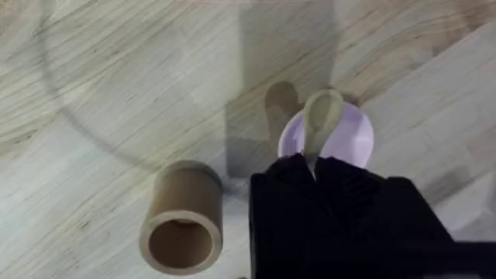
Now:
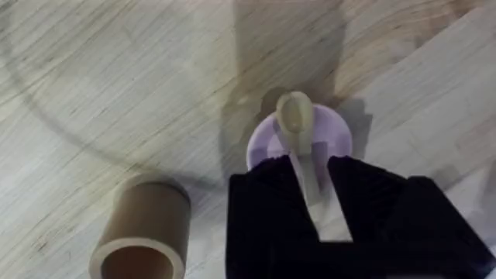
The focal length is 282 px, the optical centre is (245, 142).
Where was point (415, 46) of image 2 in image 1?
[433, 55]
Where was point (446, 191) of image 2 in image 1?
[458, 192]
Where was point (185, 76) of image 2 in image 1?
[229, 72]
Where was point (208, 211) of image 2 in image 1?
[238, 199]
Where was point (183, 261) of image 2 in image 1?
[221, 237]
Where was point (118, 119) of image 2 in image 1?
[167, 109]
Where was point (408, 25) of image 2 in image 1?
[427, 36]
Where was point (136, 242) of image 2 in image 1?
[181, 215]
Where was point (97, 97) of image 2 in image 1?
[151, 88]
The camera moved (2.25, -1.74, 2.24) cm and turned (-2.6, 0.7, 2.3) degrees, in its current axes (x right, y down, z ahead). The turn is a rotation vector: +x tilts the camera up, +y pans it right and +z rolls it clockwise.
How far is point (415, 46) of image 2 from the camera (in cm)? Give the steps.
In image 1: (433, 55)
Lens distortion: small
Without the rotation = (433, 55) rotated by (2.6, -0.7, -2.3) degrees = (427, 34)
Disparity in x = 427 - 415 = 12 px
Pixels from centre = 427 - 245 = 182 px
Depth = (focal length * move right - pixels from centre * move ahead) / disparity = (282 * 2.25 - 182 * 2.24) / 12 = (634.5 - 407.68) / 12 = 226.82 / 12 = 18.9 cm
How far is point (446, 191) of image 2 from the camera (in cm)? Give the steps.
In image 1: (458, 192)
Lens distortion: small
Without the rotation = (458, 192) rotated by (2.6, -0.7, -2.3) degrees = (453, 170)
Disparity in y = 170 - 191 = -21 px
Pixels from centre = 170 - 142 = 28 px
Depth = (focal length * move down - pixels from centre * move ahead) / disparity = (282 * (-1.74) - 28 * 2.24) / (-21) = (-490.68 - 62.72) / (-21) = -553.4 / (-21) = 26.4 cm
